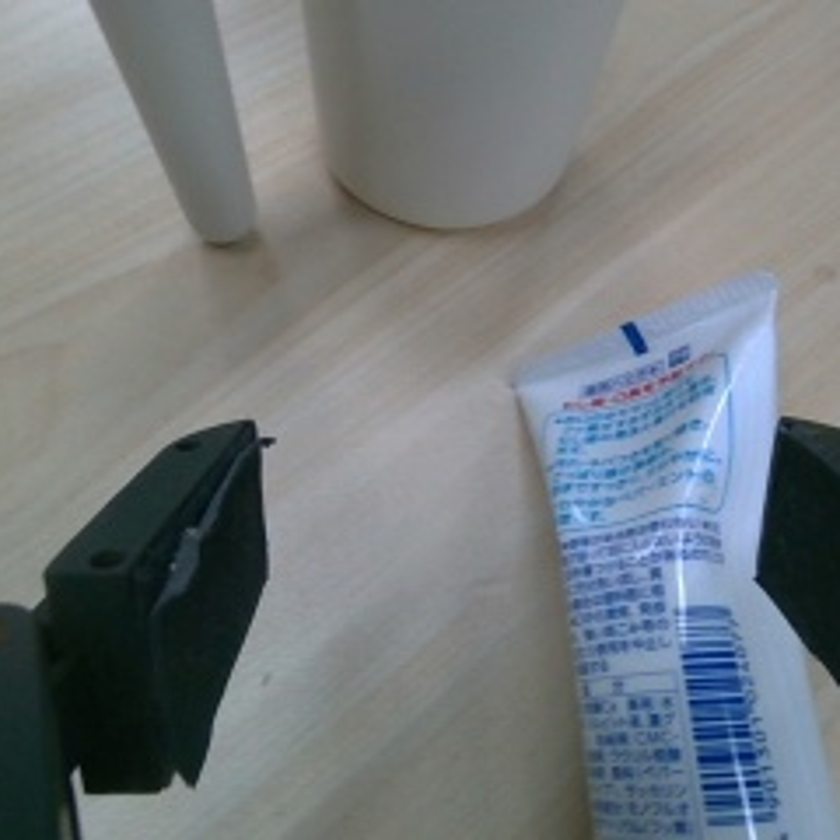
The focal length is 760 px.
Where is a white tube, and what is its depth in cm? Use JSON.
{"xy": [159, 33], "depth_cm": 13.0}
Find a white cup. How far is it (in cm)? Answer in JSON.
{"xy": [453, 78], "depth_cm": 15.1}
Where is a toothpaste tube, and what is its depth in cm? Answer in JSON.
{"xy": [649, 400], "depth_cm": 15.6}
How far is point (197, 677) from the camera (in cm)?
7.7
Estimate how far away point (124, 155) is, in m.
0.204
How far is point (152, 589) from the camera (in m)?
0.068
